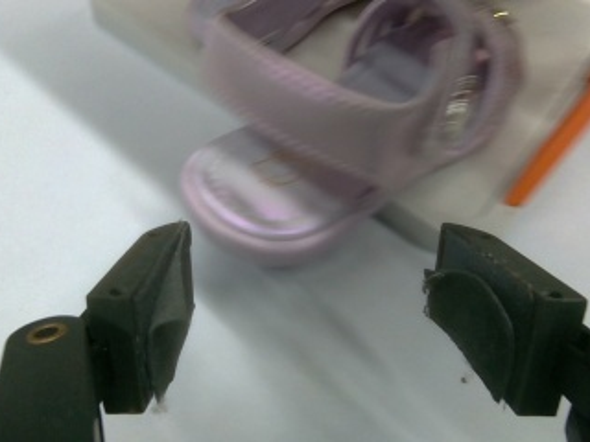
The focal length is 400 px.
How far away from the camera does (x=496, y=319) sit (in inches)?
3.05

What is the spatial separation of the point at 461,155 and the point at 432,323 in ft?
0.237

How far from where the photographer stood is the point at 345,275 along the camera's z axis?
0.146 m

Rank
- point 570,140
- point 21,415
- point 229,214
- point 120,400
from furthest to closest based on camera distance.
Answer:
point 570,140 → point 229,214 → point 120,400 → point 21,415

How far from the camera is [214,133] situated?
176mm

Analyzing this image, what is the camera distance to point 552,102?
20.3 centimetres

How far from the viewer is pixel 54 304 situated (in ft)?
0.414

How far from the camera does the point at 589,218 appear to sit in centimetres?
17.6

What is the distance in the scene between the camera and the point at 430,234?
0.499ft

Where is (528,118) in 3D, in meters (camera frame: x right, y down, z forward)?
(0.110, -0.049, 0.194)

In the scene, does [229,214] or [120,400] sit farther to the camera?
[229,214]

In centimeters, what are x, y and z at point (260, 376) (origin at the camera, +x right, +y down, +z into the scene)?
(-1.1, 4.8, 12.3)

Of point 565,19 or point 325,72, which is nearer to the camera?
point 325,72

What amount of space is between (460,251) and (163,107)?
0.476ft

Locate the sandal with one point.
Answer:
(329, 139)

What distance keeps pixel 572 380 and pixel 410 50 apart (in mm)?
138

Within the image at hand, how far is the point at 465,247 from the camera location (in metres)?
0.089

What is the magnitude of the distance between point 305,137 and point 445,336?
0.083 meters
